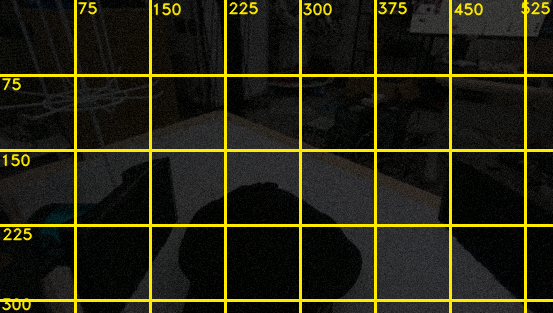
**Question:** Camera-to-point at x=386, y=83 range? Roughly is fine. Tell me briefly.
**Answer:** Maybe 2.7 metres.

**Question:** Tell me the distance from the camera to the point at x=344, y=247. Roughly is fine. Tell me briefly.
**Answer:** Roughly 0.3 metres.

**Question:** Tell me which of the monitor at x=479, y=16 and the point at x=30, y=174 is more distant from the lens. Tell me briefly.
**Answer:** the monitor at x=479, y=16

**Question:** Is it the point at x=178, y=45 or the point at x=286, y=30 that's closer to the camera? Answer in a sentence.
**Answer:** The point at x=178, y=45 is closer to the camera.

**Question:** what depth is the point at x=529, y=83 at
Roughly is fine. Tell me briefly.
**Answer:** 1.3 metres from the camera.

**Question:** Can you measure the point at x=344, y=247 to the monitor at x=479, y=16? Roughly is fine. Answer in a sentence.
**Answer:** That's roughly 1.7 metres.

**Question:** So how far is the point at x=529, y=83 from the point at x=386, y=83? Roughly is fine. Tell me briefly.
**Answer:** Close to 1.4 metres.

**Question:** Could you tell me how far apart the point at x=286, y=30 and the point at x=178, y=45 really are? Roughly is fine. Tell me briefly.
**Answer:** Estimated: 1.2 metres.

